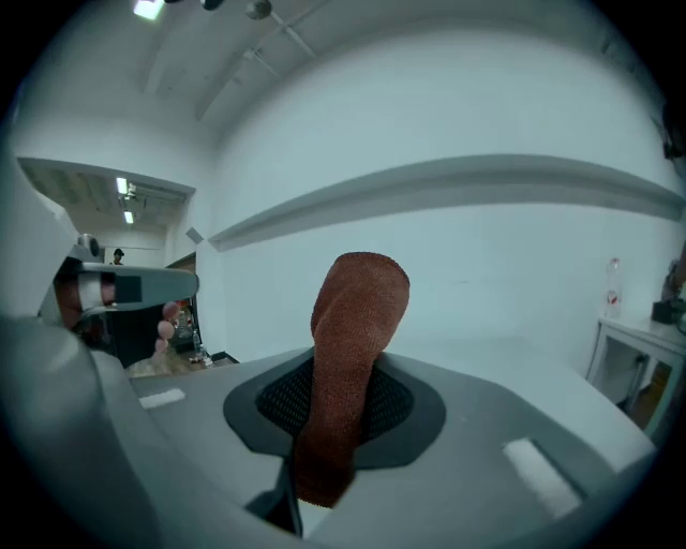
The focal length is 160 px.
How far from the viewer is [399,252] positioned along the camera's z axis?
0.710m

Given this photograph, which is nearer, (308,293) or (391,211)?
(391,211)

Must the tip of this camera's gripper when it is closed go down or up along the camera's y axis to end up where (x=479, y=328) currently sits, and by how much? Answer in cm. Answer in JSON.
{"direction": "down", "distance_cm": 19.6}

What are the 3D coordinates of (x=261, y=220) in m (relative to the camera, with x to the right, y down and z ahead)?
(-0.603, -0.365, 1.091)

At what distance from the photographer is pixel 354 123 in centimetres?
63.8

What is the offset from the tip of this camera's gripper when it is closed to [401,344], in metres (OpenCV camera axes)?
(0.281, 0.299, 0.590)

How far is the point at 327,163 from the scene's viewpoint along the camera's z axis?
0.709 m

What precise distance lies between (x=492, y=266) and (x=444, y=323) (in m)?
0.315

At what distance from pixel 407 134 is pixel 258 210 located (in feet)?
3.072

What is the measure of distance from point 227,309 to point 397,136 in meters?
1.965

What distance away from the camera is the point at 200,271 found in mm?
1424

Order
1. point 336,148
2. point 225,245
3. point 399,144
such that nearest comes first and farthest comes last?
1. point 399,144
2. point 336,148
3. point 225,245

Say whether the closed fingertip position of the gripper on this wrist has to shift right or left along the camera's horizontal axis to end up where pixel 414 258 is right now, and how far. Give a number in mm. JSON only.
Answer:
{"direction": "right", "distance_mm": 322}

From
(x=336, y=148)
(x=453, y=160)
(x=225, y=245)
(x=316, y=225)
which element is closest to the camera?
(x=453, y=160)

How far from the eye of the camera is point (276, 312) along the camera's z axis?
42.87 inches

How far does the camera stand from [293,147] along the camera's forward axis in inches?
32.43

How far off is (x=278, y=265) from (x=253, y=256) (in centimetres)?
32.2

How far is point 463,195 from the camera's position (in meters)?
0.567

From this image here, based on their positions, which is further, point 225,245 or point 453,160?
point 225,245

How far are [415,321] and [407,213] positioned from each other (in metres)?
0.487

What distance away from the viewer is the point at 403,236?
69.9 cm

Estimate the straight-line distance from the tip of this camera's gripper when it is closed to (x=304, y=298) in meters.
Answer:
0.890

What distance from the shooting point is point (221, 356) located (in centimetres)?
143.5

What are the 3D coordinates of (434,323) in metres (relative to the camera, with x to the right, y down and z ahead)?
(0.401, 0.234, 0.635)

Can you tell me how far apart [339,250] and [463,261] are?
59.0 centimetres

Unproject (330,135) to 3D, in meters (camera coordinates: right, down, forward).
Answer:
(-0.064, -0.700, 0.701)

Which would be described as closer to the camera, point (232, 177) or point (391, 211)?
point (391, 211)
